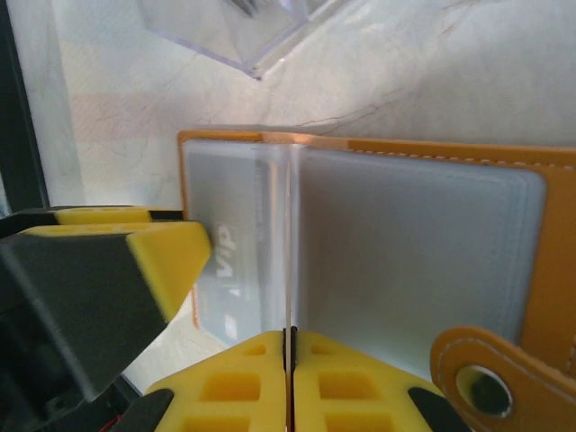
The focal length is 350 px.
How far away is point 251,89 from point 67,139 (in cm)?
28.0

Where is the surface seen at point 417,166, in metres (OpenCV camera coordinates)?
(0.032, -0.012, 0.084)

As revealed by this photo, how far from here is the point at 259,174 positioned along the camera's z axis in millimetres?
122

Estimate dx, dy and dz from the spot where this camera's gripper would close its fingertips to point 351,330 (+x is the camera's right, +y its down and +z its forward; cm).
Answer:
(1.9, 0.0, 1.6)

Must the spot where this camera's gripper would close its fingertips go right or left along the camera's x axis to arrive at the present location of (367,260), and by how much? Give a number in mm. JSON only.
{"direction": "right", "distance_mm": 22}

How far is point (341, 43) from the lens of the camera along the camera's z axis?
99mm

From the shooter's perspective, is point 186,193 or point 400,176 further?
point 186,193

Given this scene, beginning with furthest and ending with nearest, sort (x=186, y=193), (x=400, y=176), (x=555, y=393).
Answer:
(x=186, y=193) → (x=400, y=176) → (x=555, y=393)

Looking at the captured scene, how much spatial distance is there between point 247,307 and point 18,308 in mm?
76

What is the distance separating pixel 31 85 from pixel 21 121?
53 mm

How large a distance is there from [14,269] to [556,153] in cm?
14.0

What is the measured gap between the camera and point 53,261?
0.110 meters

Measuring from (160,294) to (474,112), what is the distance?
0.365ft

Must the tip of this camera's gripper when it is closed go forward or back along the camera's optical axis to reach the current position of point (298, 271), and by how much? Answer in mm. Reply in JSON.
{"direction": "forward", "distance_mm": 29}

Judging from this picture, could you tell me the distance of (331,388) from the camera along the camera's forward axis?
0.071m

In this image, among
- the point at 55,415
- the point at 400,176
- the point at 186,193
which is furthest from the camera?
the point at 186,193

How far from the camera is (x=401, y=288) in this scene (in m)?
0.093

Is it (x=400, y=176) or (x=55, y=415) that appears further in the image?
(x=55, y=415)

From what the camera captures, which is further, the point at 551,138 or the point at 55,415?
the point at 55,415

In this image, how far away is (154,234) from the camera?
0.415ft

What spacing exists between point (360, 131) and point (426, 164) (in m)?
0.025

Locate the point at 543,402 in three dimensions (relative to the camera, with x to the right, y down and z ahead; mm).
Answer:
(50, 36, 68)

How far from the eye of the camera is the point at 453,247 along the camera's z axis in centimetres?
8.1

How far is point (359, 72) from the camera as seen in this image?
9.7cm

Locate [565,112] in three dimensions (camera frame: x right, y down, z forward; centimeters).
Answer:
(5.4, -2.0, 6.7)

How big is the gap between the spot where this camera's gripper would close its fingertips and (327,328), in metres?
0.028

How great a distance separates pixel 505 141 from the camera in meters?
0.076
